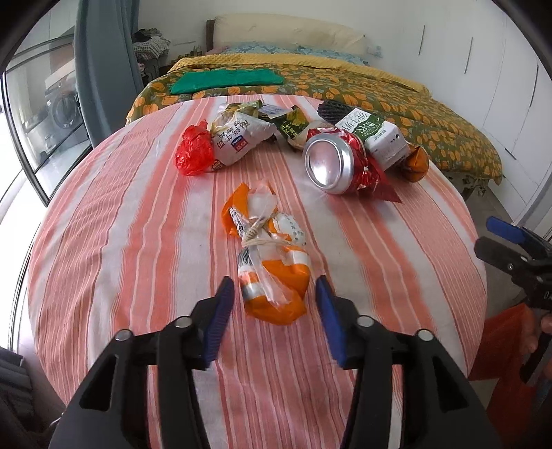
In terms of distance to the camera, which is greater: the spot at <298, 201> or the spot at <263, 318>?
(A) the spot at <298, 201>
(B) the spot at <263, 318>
(A)
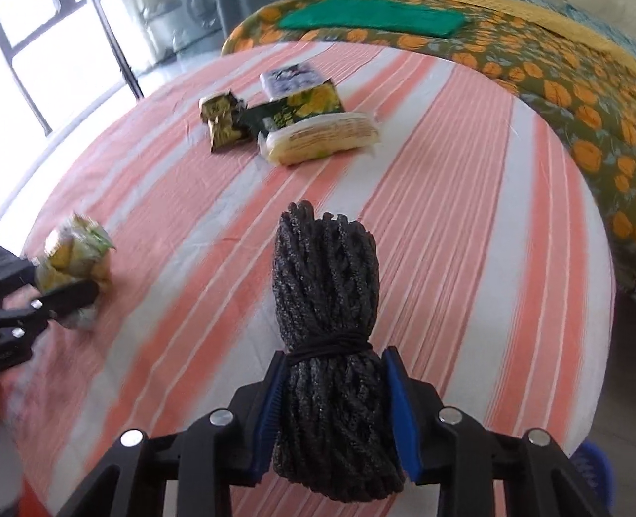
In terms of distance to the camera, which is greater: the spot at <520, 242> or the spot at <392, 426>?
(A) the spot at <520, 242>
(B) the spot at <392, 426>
(A)
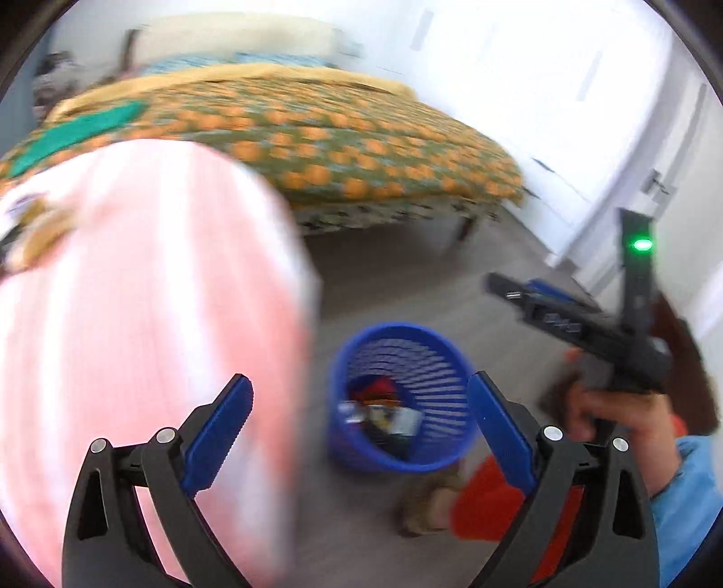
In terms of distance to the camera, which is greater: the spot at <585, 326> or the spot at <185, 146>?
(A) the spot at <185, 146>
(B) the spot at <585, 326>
(A)
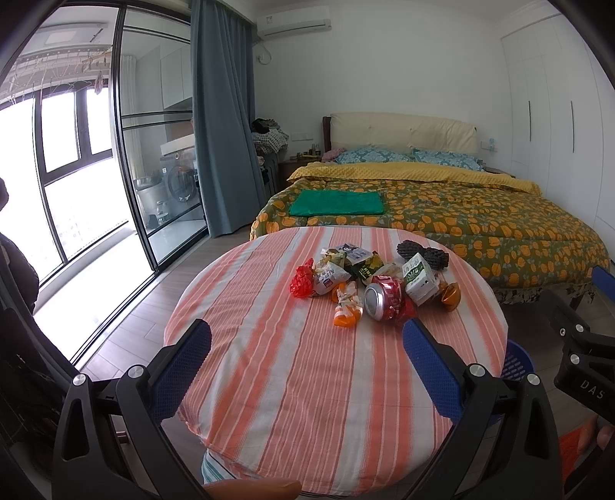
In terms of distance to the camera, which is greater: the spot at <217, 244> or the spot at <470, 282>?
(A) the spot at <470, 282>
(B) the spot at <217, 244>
(B)
